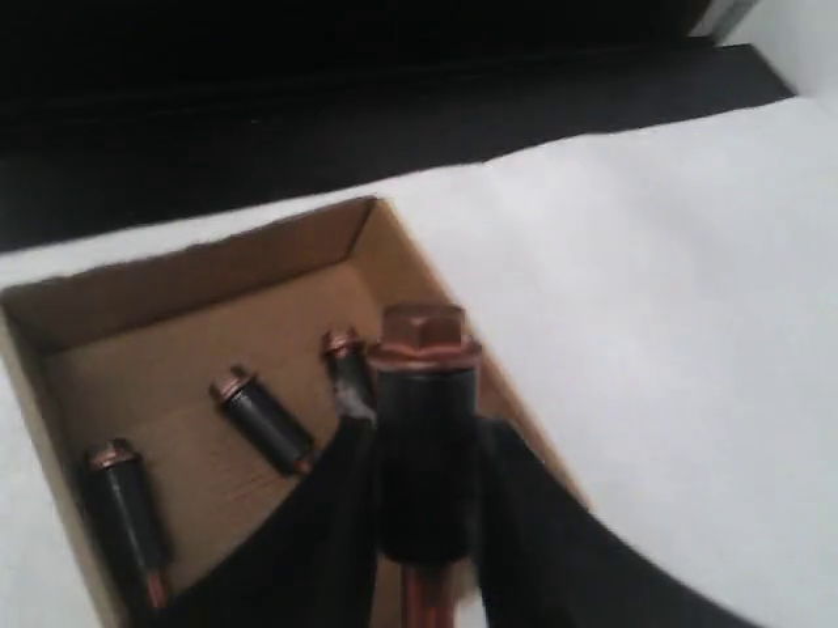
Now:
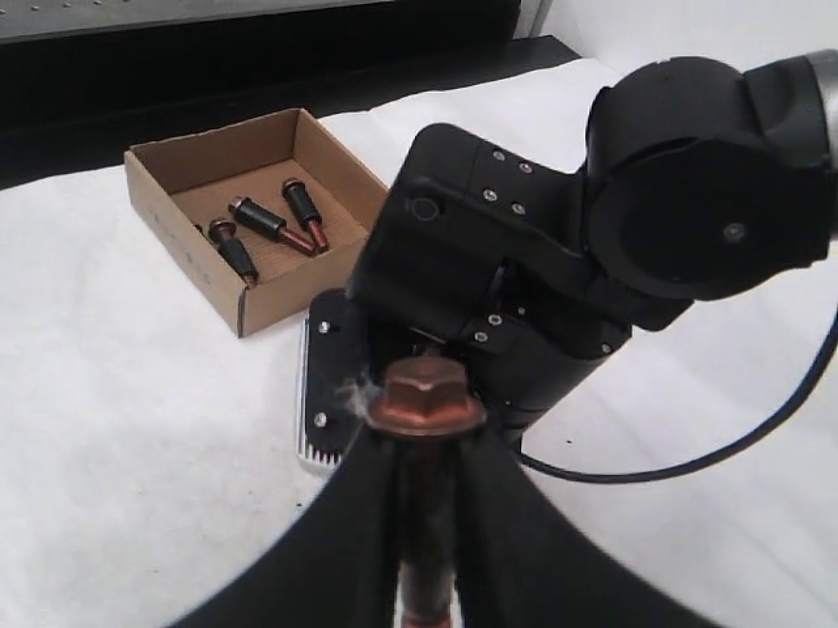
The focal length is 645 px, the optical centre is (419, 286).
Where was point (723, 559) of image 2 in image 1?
out of view
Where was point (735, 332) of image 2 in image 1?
out of view
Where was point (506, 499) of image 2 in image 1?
on the gripper
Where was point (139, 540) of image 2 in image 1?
out of view
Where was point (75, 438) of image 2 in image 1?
out of view
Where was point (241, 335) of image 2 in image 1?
out of view
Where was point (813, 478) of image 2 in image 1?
out of view
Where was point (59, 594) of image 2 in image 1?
out of view
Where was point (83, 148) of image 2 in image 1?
out of view
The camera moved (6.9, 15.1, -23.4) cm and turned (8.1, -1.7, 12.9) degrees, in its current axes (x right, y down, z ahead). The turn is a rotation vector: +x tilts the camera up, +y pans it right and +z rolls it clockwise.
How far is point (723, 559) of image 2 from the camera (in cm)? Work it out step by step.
In image 1: out of view, so can't triangulate
Estimated depth ≈ 39.7 cm
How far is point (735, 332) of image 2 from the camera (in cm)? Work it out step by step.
In image 1: out of view, so can't triangulate
Estimated depth ≈ 53.6 cm
